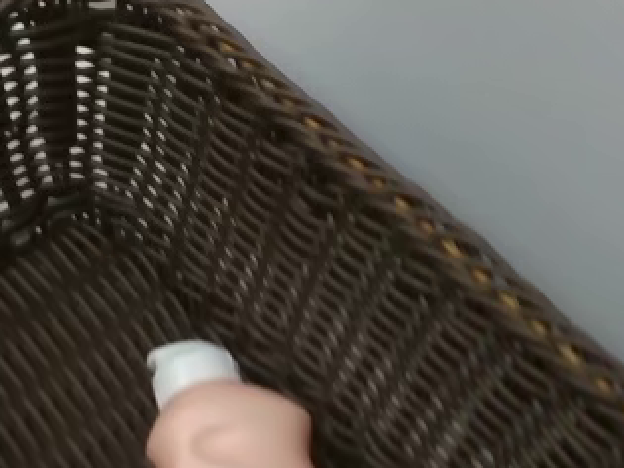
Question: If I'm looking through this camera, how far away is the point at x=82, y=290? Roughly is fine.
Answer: 45 cm

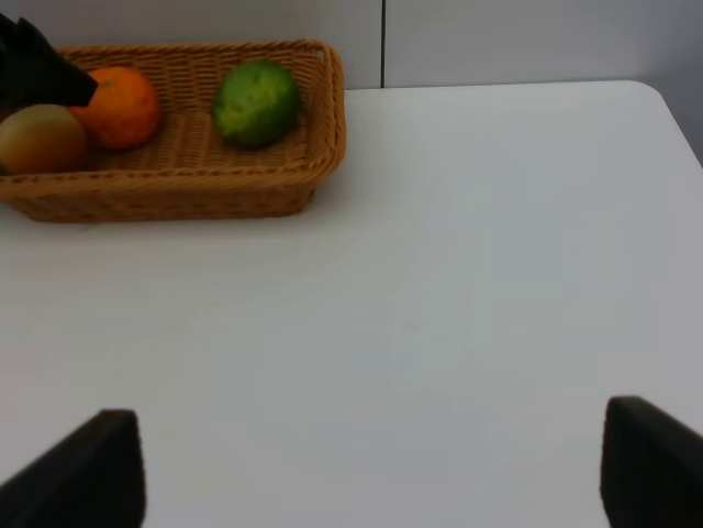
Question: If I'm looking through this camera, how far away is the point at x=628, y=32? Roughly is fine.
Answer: 66 cm

